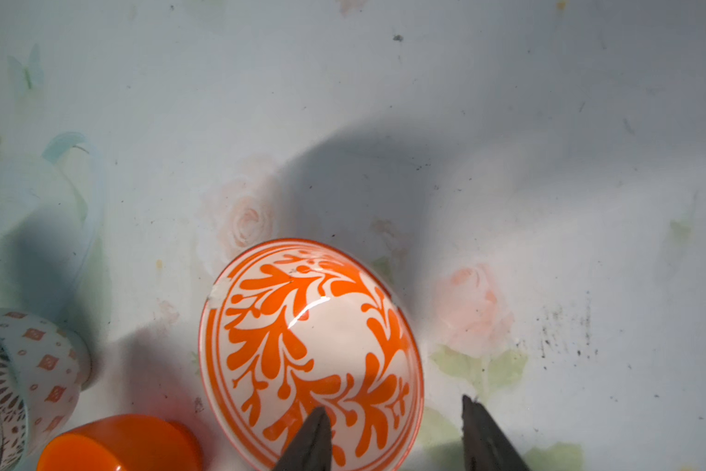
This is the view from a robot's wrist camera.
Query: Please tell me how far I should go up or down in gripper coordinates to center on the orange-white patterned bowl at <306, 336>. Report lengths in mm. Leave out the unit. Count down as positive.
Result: 48
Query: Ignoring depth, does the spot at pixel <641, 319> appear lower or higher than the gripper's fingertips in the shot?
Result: higher
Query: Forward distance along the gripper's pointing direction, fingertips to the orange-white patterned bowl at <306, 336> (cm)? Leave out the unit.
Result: 8
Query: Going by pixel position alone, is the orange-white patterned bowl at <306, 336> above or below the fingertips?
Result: above
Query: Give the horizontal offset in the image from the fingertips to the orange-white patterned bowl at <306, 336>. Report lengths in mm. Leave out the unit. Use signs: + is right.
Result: -53
